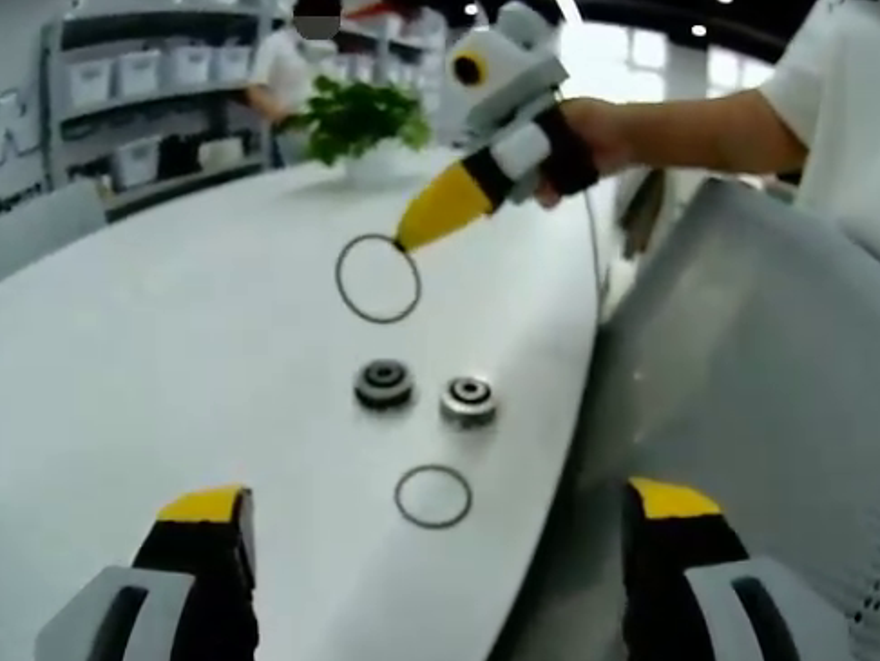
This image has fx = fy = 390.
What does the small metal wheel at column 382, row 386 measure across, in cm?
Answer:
4.1 cm
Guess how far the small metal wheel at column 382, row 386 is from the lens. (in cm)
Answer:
26.5 cm
